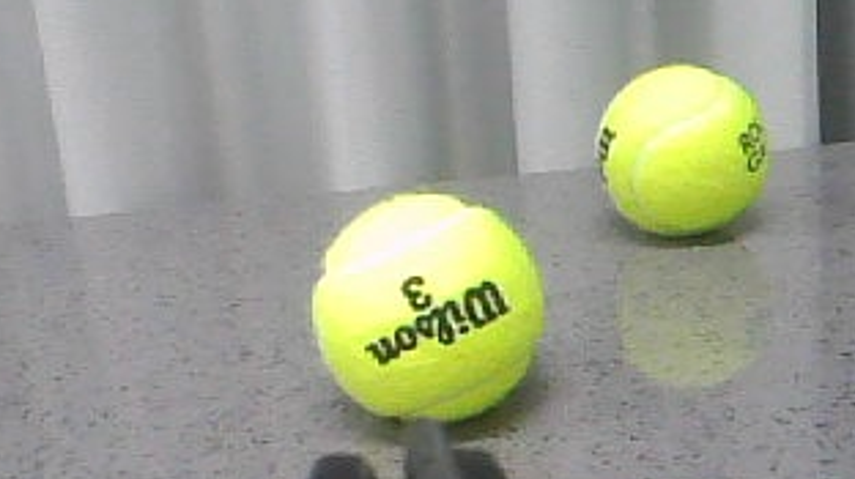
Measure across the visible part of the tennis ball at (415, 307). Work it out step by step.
Actual size ≈ 6.6 cm
Edge pixels: (313, 307), (543, 307)
Size in pixels = 543 − 313 = 230 px
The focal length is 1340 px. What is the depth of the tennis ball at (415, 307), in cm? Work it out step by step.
Depth = focal length × actual size / size in pixels = 1340 × 6.6 / 230 = 38.5 cm
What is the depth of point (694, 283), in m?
0.494
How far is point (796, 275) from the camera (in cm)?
49.1
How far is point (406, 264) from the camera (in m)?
0.375
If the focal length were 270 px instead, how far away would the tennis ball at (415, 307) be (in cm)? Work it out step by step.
Depth = focal length × actual size / size in pixels = 270 × 6.6 / 230 = 7.7 cm
